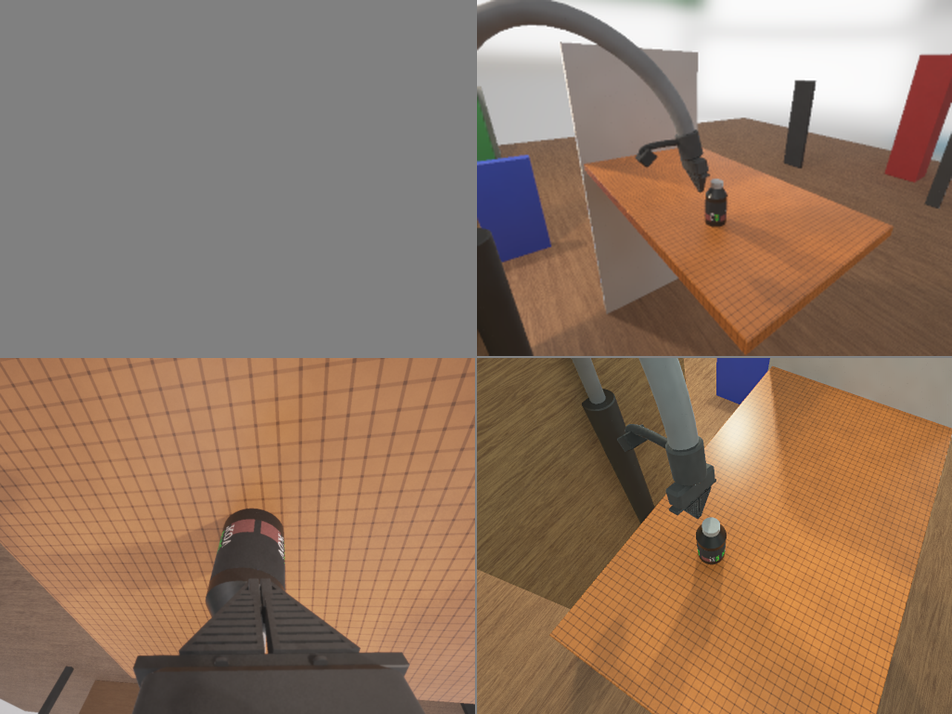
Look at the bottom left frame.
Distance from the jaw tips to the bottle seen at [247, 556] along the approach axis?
Roughly 3.5 cm.
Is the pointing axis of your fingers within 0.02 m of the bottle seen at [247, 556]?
yes
